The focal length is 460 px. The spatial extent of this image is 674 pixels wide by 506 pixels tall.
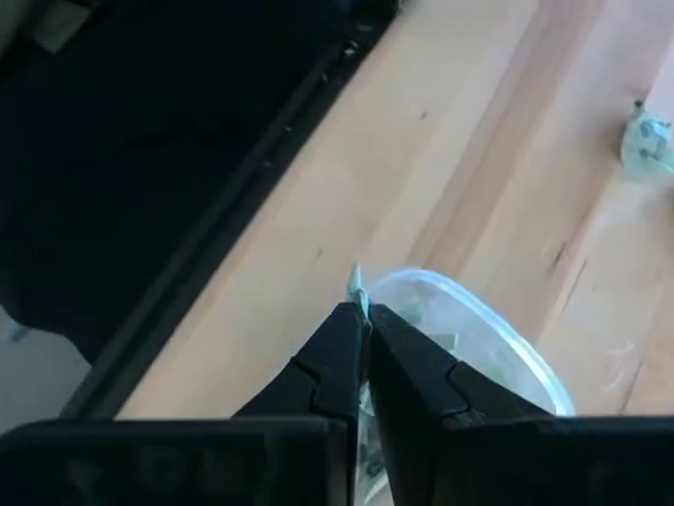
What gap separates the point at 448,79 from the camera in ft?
0.802

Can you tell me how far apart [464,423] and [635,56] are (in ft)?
0.925

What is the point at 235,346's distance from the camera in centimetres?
20.0

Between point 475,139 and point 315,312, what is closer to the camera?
point 315,312

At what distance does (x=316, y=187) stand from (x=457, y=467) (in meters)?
0.176

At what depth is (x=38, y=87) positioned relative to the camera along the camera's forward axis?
396 millimetres

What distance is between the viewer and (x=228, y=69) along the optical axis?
41.8cm

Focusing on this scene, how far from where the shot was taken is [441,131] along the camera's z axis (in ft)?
0.773

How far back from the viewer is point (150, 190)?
0.390 meters

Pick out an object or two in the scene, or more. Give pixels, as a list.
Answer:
- thin paper packet [357,286]

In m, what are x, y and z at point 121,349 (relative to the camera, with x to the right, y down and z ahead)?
(-0.093, 0.042, 0.196)

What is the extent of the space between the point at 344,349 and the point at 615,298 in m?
0.189

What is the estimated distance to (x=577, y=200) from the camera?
0.754 ft

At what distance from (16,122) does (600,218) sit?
1.493 feet

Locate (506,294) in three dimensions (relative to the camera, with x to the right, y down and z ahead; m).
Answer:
(0.078, 0.019, 0.214)

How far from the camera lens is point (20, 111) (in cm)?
39.4

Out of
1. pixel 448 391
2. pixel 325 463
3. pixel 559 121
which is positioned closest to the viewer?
pixel 325 463

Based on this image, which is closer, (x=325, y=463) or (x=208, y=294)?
(x=325, y=463)
